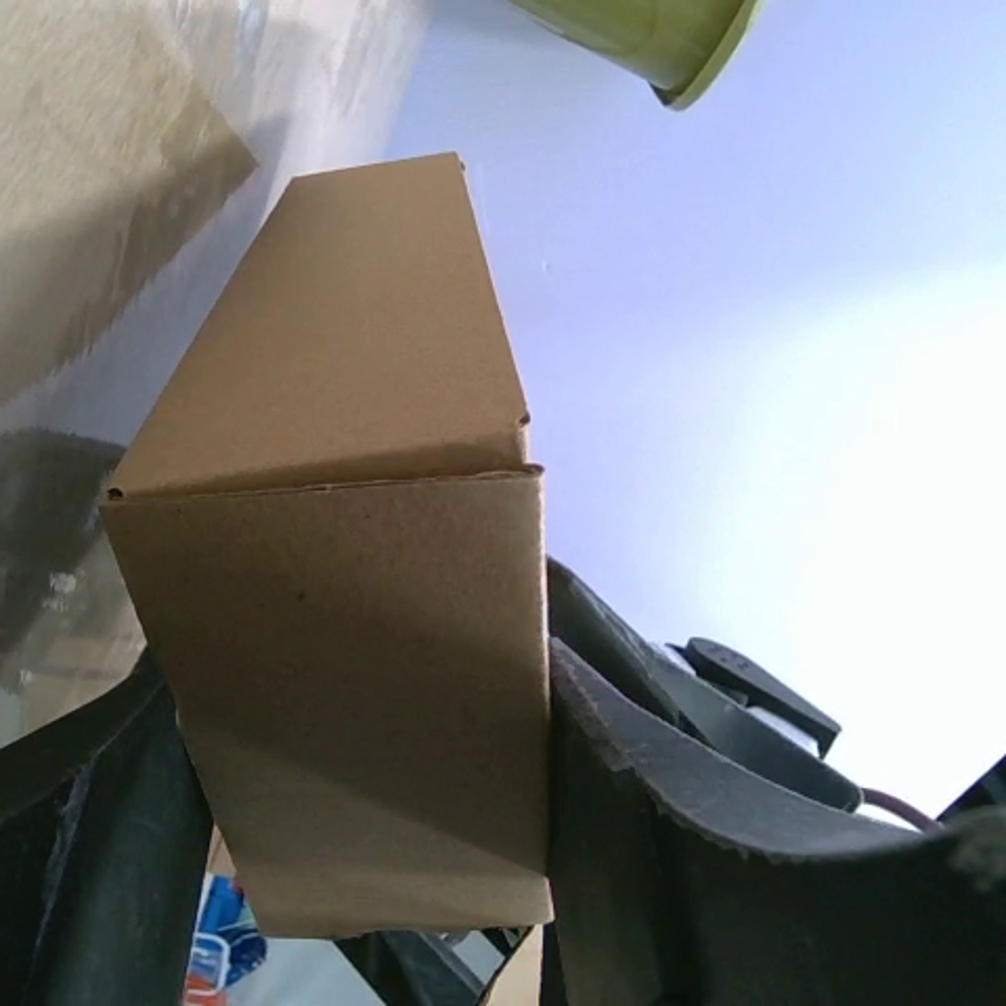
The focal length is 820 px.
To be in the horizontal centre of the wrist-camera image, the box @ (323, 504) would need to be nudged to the right.
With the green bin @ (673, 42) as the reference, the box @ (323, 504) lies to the left in the picture.
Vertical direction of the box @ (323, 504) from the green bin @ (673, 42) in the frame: down
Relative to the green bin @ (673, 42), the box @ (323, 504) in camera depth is closer.
